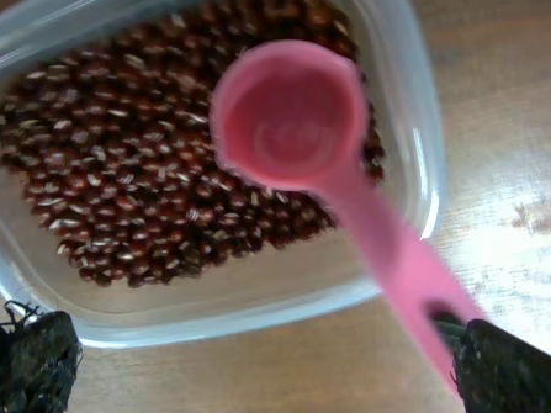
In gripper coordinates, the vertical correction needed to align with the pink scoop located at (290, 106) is 41 mm up.
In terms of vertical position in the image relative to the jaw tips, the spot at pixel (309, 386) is further down.
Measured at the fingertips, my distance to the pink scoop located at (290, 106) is 76 mm.
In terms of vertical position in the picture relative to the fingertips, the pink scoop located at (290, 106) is further up.
